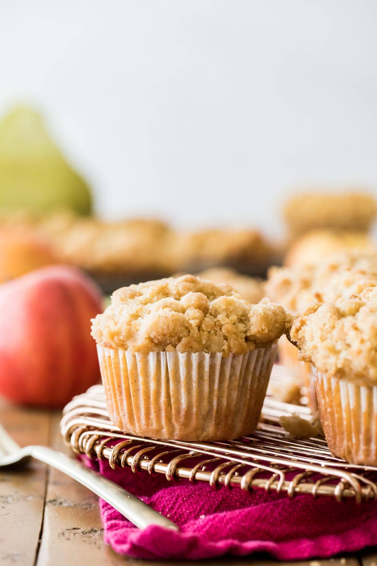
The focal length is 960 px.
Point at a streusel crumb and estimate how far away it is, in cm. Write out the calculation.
Pixel: (186, 319)
Edges: (93, 319), (288, 321)
Size in pixels = sqrt((288 - 93)^2 + (321 - 319)^2) = 195 px
Actual size ≈ 7.4 cm
Depth = focal length * actual size / size in pixels = 960 * 7.4 / 195 = 36.4 cm
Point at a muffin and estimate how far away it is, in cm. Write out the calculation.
Pixel: (186, 358)
Edges: (98, 355), (273, 362)
Size in pixels = sqrt((273 - 98)^2 + (362 - 355)^2) = 175 px
Actual size ≈ 6.7 cm
Depth = focal length * actual size / size in pixels = 960 * 6.7 / 175 = 36.8 cm
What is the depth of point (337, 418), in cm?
34.7
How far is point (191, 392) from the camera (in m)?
0.37
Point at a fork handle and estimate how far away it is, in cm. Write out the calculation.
Pixel: (101, 488)
Edges: (28, 446), (177, 529)
Size in pixels = sqrt((177 - 28)^2 + (529 - 446)^2) = 171 px
Actual size ≈ 6.4 cm
Depth = focal length * actual size / size in pixels = 960 * 6.4 / 171 = 35.9 cm
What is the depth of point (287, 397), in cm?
43.0
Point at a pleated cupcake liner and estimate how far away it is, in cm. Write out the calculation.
Pixel: (185, 392)
Edges: (106, 390), (265, 392)
Size in pixels = sqrt((265 - 106)^2 + (392 - 390)^2) = 159 px
Actual size ≈ 6.1 cm
Depth = focal length * actual size / size in pixels = 960 * 6.1 / 159 = 36.8 cm
